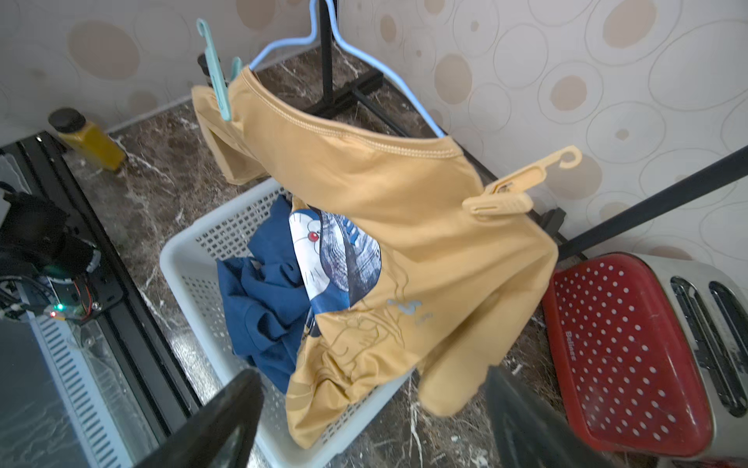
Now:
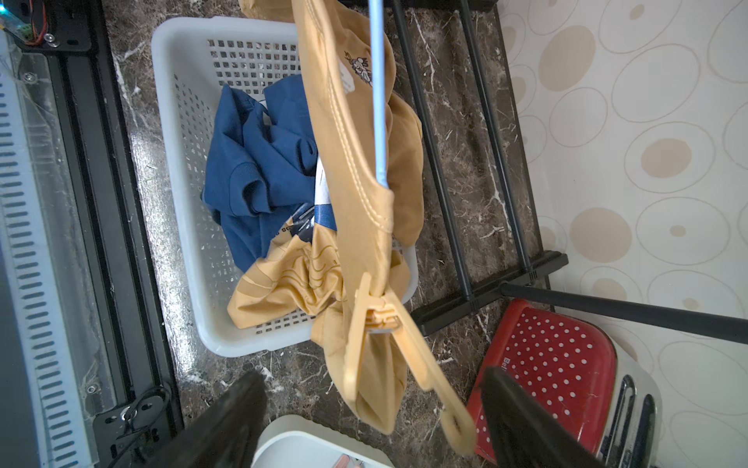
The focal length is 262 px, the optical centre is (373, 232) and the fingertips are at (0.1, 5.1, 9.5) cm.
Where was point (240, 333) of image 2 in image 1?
[310, 451]
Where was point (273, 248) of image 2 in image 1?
[298, 357]
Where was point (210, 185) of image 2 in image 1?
[235, 339]
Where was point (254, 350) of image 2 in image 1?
[327, 460]
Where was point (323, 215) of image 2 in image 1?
[321, 305]
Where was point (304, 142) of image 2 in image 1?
[284, 265]
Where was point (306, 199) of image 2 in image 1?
[307, 304]
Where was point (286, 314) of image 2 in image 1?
[342, 413]
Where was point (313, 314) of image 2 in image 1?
[362, 396]
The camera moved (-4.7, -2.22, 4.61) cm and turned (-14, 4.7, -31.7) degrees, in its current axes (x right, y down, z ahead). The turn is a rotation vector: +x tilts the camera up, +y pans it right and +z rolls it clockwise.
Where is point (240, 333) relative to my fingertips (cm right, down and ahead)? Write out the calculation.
Same point in image 1: (310, 451)
Lens distortion: small, but non-square pixels can throw off triangulation
Depth ≈ 29.8 cm
Right of the camera ≈ -15.1 cm
Down from the camera ≈ 10.7 cm
Offset = (right, down, depth) - fingertips = (-15.1, 10.7, 29.8) - (0.1, 5.1, 9.5) = (-15.2, 5.6, 20.3) cm
Would the fingertips close on that exact spot? no
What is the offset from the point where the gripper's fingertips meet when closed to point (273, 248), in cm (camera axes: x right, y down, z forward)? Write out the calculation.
Same point in image 1: (298, 357)
Lens distortion: small, but non-square pixels can throw off triangulation
Depth ≈ 26.7 cm
Right of the camera = (x - centre x) · depth / focal length = (273 - 373) · 26.7 / 262 = -10.2 cm
Down from the camera = (y - centre y) · depth / focal length = (248 - 232) · 26.7 / 262 = 1.6 cm
Offset = (right, down, depth) - fingertips = (-10.2, 1.6, 26.7) - (0.1, 5.1, 9.5) = (-10.3, -3.5, 17.2) cm
Would the fingertips close on that exact spot? no
